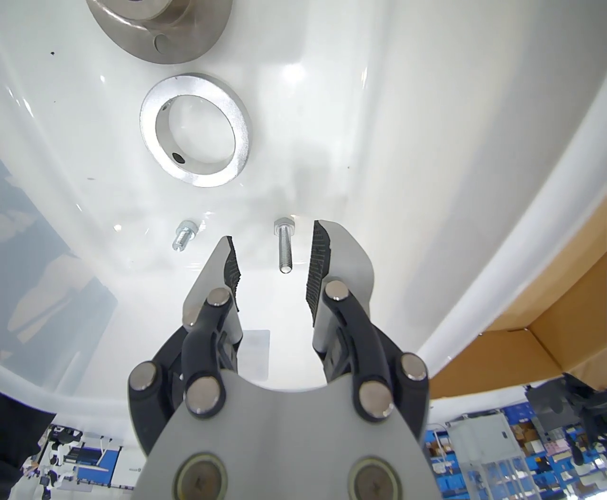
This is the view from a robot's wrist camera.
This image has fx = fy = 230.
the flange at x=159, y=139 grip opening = 50 mm
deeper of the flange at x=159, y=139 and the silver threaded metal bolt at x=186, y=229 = the silver threaded metal bolt
